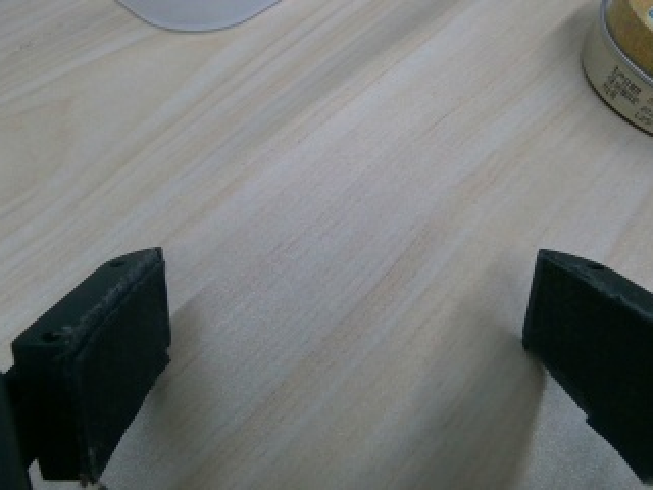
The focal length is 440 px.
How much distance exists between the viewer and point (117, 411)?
6.8cm

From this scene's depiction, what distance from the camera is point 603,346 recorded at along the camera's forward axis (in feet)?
0.24

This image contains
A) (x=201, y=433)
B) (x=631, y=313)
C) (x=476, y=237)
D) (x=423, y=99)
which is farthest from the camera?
(x=423, y=99)

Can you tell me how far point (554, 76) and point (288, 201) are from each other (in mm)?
99

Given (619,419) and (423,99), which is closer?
(619,419)

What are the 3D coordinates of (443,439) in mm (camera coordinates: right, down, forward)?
(25, 42, 95)

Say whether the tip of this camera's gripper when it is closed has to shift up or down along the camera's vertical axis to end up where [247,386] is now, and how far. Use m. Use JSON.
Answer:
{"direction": "down", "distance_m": 0.024}

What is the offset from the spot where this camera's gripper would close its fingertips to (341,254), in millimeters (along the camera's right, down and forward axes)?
(-1, -5, 1)

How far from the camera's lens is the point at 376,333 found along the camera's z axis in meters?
0.11

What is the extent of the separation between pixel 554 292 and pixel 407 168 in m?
0.06

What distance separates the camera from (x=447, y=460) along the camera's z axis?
9.4cm

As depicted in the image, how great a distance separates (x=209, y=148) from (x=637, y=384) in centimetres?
11.3

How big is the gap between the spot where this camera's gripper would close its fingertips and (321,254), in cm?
0.8

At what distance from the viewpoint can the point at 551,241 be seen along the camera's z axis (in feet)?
0.39

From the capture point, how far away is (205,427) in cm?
9.4

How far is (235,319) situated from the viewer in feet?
0.35

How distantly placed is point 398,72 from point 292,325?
0.302 feet

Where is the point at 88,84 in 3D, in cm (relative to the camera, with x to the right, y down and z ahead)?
(-7.7, -5.2, 14.0)

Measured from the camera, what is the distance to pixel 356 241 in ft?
0.38

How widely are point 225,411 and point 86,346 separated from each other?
4.3 cm

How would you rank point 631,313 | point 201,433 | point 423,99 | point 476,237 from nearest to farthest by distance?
1. point 631,313
2. point 201,433
3. point 476,237
4. point 423,99

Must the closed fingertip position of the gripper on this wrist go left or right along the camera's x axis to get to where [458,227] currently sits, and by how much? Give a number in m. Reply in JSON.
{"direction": "right", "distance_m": 0.030}

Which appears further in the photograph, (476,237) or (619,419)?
(476,237)

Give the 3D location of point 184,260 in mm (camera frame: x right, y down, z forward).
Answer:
(-37, 4, 112)

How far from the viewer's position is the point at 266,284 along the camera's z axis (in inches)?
4.33

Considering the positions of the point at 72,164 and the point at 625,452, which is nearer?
the point at 625,452
